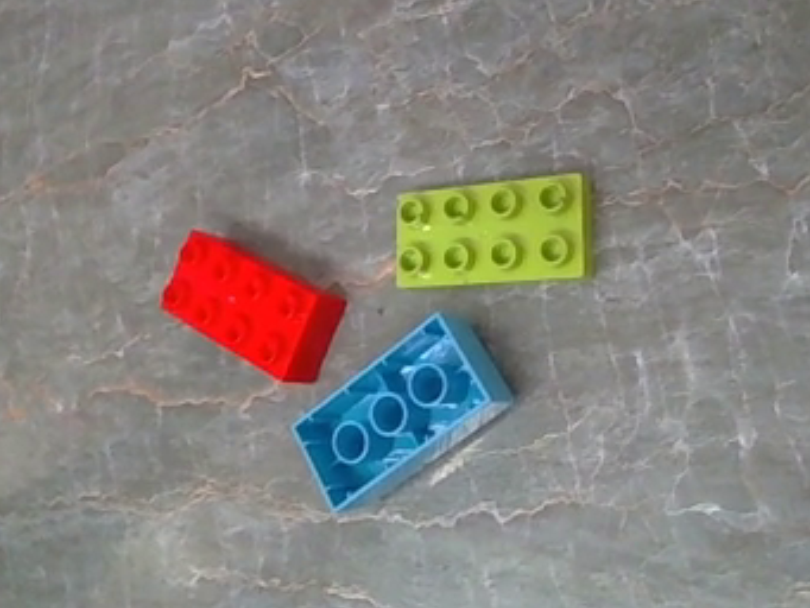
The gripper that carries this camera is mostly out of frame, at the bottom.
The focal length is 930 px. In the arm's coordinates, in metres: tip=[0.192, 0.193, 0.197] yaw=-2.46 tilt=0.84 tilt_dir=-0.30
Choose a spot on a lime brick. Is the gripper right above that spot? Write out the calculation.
Lime brick: pixel (490, 231)
Where the gripper would land: (759, 487)
Gap right in the image ≈ -0.073 m
Gap up in the image ≈ 0.076 m
Image right, in the arm's axes = (cos(yaw), sin(yaw)) = (cos(-2.46), sin(-2.46)) = (-0.777, -0.630)
Image up, in the arm's axes = (-sin(yaw), cos(yaw)) = (0.630, -0.777)
Move = gap right × image right + gap up × image up = -0.073 × (-0.777, -0.630) + 0.076 × (0.630, -0.777) = (0.105, -0.013) m
New position = tip + move = (0.192, 0.193) + (0.105, -0.013) = (0.297, 0.180) m
Distance to move = √(0.105² + (-0.013)²) = 0.106 m
Lined up (within 0.02 m)? 0.106 ≥ 0.02, so no
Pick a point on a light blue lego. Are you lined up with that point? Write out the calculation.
Light blue lego: pixel (431, 390)
Where the gripper would land: (759, 487)
Gap right in the image ≈ -0.092 m
Gap up in the image ≈ 0.027 m
Image right, in the arm's axes = (cos(yaw), sin(yaw)) = (cos(-2.46), sin(-2.46)) = (-0.777, -0.630)
Image up, in the arm's axes = (-sin(yaw), cos(yaw)) = (0.630, -0.777)
Move = gap right × image right + gap up × image up = -0.092 × (-0.777, -0.630) + 0.027 × (0.630, -0.777) = (0.088, 0.037) m
New position = tip + move = (0.192, 0.193) + (0.088, 0.037) = (0.280, 0.230) m
Distance to move = √(0.088² + 0.037²) = 0.095 m
Lined up (within 0.02 m)? 0.095 ≥ 0.02, so no
